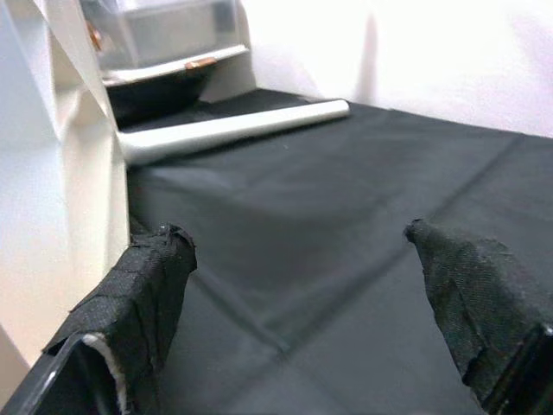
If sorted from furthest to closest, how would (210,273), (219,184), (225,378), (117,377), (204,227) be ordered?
(219,184) → (204,227) → (210,273) → (225,378) → (117,377)

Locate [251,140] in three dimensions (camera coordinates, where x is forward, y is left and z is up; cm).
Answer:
(54.8, 3.9, 10.0)

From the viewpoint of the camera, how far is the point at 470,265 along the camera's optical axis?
2.95 inches

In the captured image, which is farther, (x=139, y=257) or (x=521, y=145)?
(x=521, y=145)

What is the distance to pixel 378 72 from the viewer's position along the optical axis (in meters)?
0.638

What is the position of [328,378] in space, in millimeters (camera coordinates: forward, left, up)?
(208, -32, -106)

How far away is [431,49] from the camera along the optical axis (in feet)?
1.800

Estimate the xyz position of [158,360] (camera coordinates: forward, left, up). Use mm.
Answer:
(74, 25, -34)

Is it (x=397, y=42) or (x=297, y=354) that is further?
(x=397, y=42)

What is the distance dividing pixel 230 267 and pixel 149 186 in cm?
21.6

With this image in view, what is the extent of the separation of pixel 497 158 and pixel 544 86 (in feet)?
0.444

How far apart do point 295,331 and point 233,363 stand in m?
0.046

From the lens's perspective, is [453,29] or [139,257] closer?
[139,257]

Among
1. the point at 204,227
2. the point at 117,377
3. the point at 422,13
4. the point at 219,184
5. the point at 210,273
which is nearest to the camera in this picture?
the point at 117,377

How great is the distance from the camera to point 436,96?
1.888 feet

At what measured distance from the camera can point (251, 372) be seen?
0.218m

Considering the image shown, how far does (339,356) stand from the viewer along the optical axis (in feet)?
0.717

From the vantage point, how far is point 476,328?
0.072m

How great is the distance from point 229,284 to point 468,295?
0.231 meters

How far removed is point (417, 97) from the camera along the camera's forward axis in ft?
1.980

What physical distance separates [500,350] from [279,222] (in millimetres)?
291

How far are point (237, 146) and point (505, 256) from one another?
0.485 meters

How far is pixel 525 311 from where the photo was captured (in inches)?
2.39
